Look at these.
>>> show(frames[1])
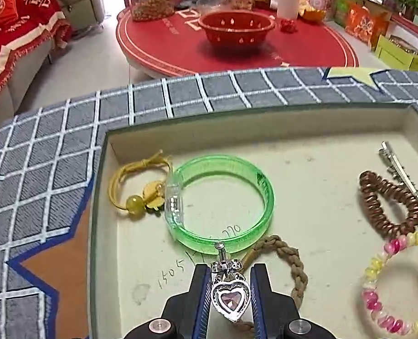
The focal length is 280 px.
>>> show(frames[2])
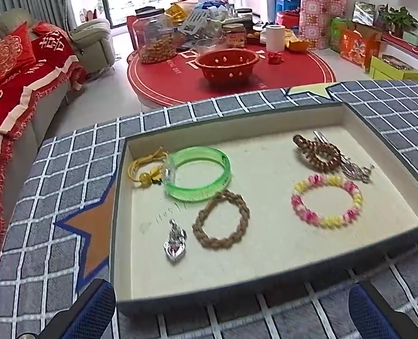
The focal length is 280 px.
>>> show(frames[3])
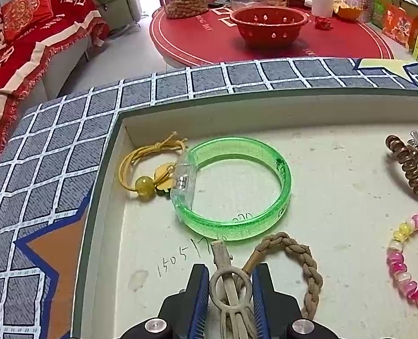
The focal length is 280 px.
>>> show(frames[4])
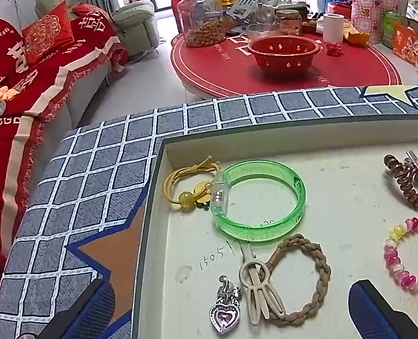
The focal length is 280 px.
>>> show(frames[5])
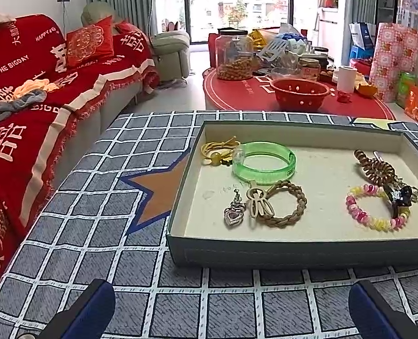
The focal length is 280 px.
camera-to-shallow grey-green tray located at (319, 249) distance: 18.6 cm
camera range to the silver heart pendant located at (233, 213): 25.6 cm
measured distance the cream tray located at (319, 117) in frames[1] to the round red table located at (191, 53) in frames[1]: 49.8 cm
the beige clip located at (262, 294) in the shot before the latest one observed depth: 15.5 cm
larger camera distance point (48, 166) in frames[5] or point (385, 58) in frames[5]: Point (385, 58) in frames[5]
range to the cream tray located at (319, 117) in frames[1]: 22.8 cm
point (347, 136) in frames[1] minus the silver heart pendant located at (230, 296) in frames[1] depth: 12.9 cm
